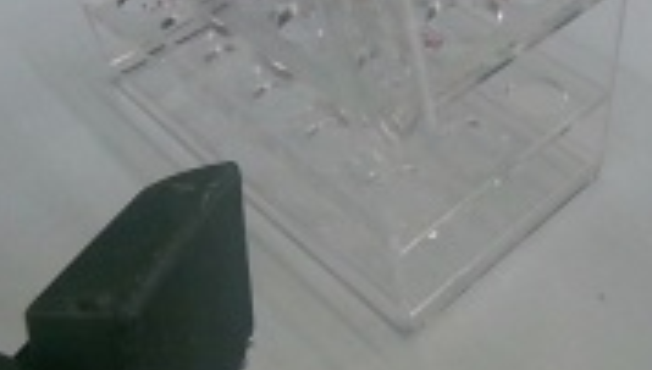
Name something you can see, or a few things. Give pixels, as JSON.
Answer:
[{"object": "clear rack", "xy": [401, 82]}]

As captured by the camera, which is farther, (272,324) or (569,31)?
(569,31)

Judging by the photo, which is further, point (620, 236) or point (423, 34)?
point (620, 236)

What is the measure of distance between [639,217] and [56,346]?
0.601 feet

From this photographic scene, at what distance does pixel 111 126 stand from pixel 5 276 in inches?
2.46

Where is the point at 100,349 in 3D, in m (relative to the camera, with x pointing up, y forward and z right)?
(-0.015, 0.073, -0.020)

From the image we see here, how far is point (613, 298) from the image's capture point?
0.202 metres

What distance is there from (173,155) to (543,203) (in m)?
0.118

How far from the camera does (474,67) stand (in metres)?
0.164

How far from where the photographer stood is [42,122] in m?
0.284

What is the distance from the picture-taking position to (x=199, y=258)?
0.291 ft

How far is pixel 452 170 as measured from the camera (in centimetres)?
20.1

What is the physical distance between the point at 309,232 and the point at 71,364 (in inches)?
6.29

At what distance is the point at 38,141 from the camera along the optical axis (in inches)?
10.94

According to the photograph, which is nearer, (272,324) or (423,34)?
(423,34)

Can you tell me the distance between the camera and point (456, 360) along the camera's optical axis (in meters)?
0.197

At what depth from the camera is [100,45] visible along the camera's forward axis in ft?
1.012

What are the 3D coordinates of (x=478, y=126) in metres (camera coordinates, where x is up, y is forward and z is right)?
(0.016, 0.214, 0.042)
